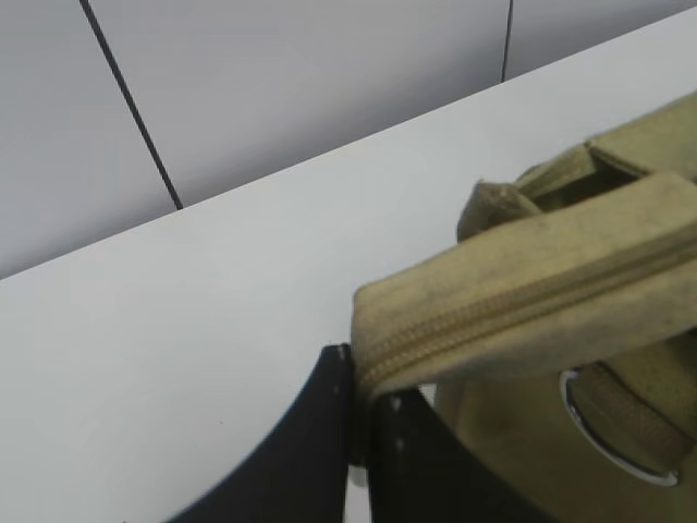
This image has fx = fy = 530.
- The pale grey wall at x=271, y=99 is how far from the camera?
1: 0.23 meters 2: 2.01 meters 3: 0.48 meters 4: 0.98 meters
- 3: 0.48 meters
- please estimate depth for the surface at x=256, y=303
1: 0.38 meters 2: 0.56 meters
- 1: 0.38 meters
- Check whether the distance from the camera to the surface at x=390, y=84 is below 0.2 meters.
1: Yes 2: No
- 2: No
